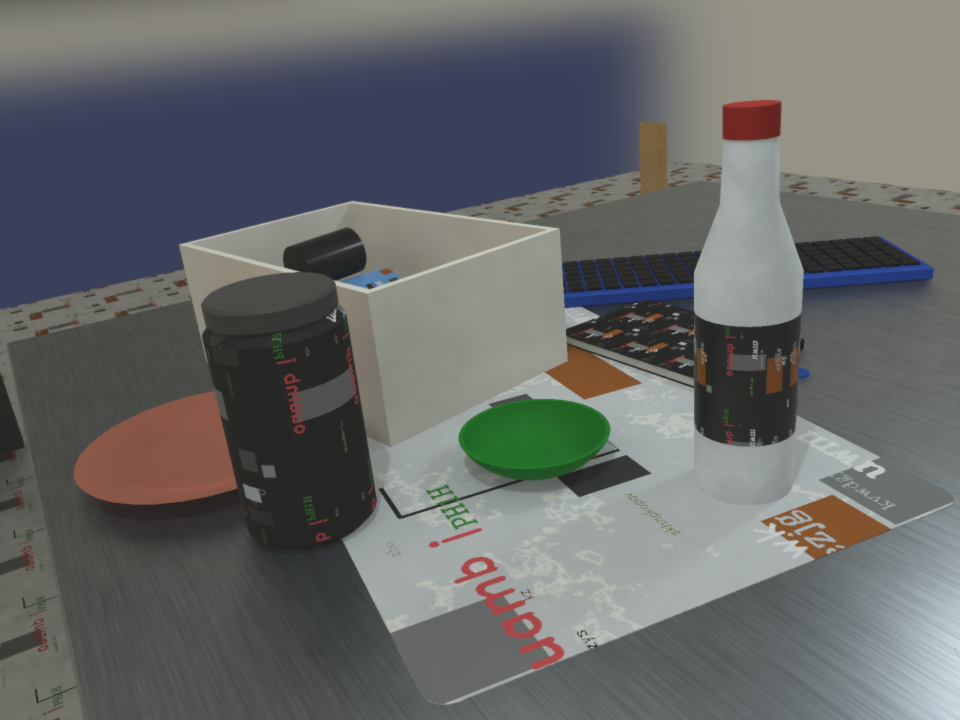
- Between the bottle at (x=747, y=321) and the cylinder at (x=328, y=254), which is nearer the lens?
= bottle
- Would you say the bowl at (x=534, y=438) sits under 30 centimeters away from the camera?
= no
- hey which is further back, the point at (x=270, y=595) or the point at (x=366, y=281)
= point at (x=366, y=281)
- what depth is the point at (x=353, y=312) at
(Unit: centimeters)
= 59.7
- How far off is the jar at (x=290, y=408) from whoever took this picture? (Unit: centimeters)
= 46.6
